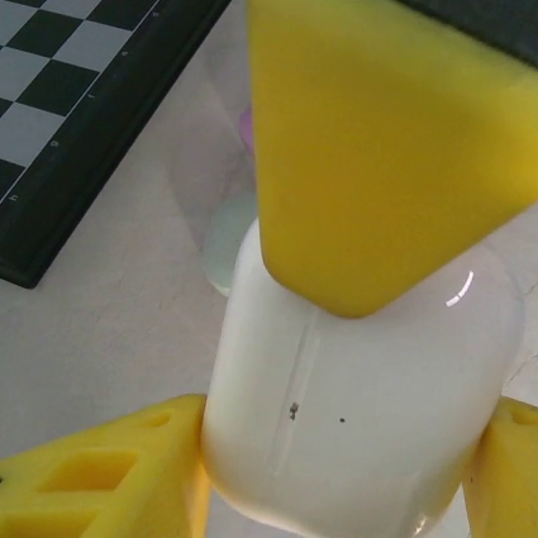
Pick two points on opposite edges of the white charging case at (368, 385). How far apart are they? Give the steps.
True size ~ 4.3 cm
Endpoints: (217, 354), (492, 412)
Size in the image = sqrt((492 - 217)**2 + (412 - 354)**2) = 281 px
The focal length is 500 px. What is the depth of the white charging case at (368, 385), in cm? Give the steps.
Distance = focal length * true size / size in the image = 500 * 4.3 / 281 = 7.7 cm
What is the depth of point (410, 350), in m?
0.07
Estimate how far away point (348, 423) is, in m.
0.07
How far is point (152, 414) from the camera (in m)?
0.08
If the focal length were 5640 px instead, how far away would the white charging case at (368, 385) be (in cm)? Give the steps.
Distance = focal length * true size / size in the image = 5640 * 4.3 / 281 = 86.3 cm
